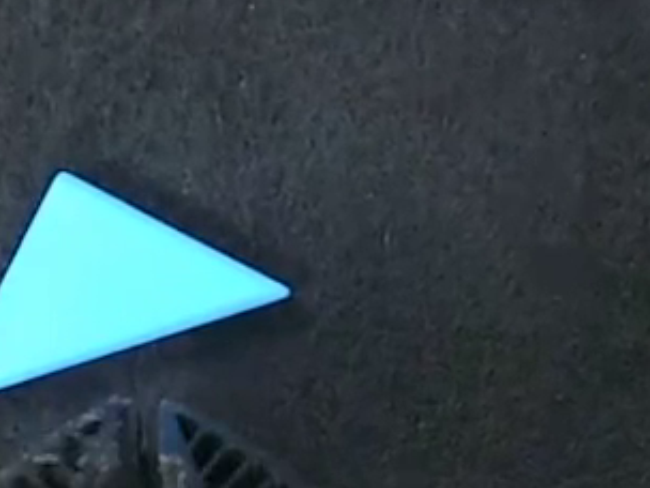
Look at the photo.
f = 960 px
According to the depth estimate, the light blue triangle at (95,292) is 12.3 centimetres from the camera.
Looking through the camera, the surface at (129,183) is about 13.2 centimetres away.
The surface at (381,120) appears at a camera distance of 13.5 centimetres.
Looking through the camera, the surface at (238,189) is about 13.3 centimetres away.
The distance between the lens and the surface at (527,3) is 13.7 centimetres.
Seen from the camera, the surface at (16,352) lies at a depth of 12.2 centimetres.
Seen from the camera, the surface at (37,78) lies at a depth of 13.1 centimetres.
